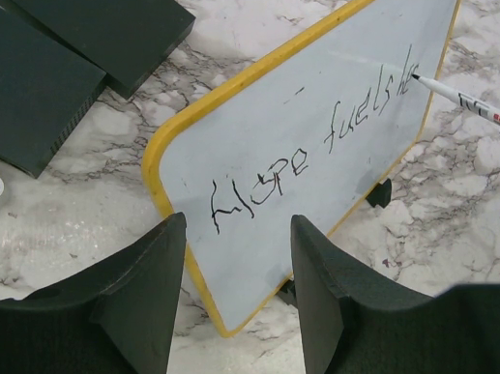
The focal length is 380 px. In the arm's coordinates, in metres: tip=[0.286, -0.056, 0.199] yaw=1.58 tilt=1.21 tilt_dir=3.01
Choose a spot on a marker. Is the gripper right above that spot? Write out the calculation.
Marker: at (465, 100)
Going straight down, the gripper lands at: (205, 241)
Offset right in the picture ≈ 0.195 m
Offset up in the picture ≈ 0.114 m
Picture right, in the arm's axes = (cos(yaw), sin(yaw)) = (cos(1.58), sin(1.58)) = (-0.009, 1.000)
Picture up, in the arm's axes = (-sin(yaw), cos(yaw)) = (-1.000, -0.009)
Move = offset right × picture right + offset up × picture up = 0.195 × (-0.009, 1.000) + 0.114 × (-1.000, -0.009) = (-0.116, 0.194) m
Goal = tip + move = (0.286, -0.056) + (-0.116, 0.194) = (0.170, 0.138) m
Distance to move = √((-0.116)² + 0.194²) = 0.226 m
Lined up (within 0.02 m)? 0.226 ≥ 0.02, so no
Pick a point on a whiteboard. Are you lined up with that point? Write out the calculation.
Whiteboard: at (302, 132)
Going straight down, the gripper lands at: (205, 241)
Offset right in the picture ≈ 0.051 m
Offset up in the picture ≈ 0.063 m
Picture right, in the arm's axes = (cos(yaw), sin(yaw)) = (cos(1.58), sin(1.58)) = (-0.009, 1.000)
Picture up, in the arm's axes = (-sin(yaw), cos(yaw)) = (-1.000, -0.009)
Move = offset right × picture right + offset up × picture up = 0.051 × (-0.009, 1.000) + 0.063 × (-1.000, -0.009) = (-0.063, 0.050) m
Goal = tip + move = (0.286, -0.056) + (-0.063, 0.050) = (0.223, -0.006) m
Distance to move = √((-0.063)² + 0.050²) = 0.080 m
Lined up (within 0.02 m)? 0.080 ≥ 0.02, so no
